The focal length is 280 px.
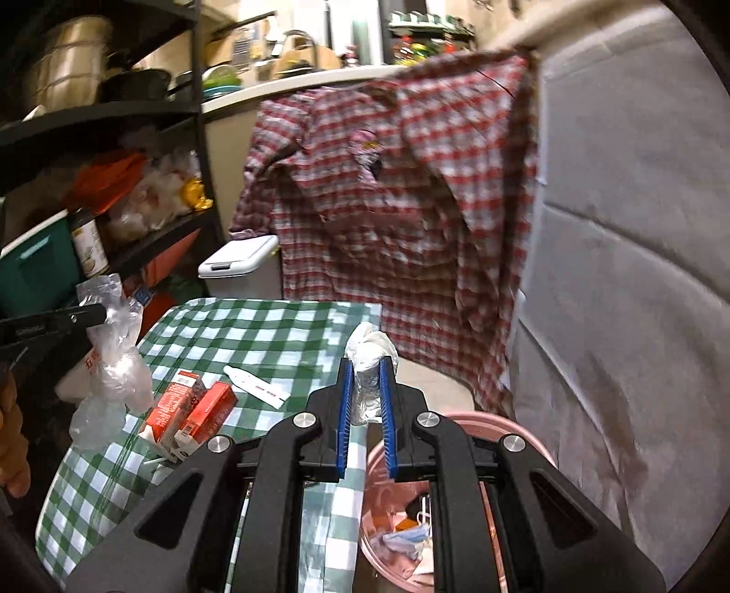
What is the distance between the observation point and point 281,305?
53.6cm

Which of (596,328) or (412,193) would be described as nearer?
(596,328)

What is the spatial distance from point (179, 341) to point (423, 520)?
1.804 ft

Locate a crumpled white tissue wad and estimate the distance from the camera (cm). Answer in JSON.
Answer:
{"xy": [367, 360], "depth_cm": 11.8}

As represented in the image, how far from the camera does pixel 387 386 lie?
0.099 m

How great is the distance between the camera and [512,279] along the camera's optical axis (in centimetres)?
45.8

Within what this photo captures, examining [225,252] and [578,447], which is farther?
[225,252]

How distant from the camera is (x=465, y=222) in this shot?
0.473 m

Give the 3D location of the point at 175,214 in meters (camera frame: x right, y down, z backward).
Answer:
(-0.606, -0.271, -0.720)

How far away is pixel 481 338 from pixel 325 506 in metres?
0.500

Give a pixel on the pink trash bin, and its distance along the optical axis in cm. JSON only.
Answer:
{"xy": [397, 491], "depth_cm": 37.8}

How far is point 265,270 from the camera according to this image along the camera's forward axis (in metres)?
0.775

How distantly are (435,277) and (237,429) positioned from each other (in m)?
0.530

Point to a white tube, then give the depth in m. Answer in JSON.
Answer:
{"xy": [257, 388], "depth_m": 0.353}

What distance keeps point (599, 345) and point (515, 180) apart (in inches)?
12.09

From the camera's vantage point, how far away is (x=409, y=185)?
0.587 metres

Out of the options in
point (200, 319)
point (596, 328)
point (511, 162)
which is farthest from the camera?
point (200, 319)

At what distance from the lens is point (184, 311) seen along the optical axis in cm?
53.3

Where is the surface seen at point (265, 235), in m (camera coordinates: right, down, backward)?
(-0.315, -0.203, -0.834)

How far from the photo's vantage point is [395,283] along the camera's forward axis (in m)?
0.755
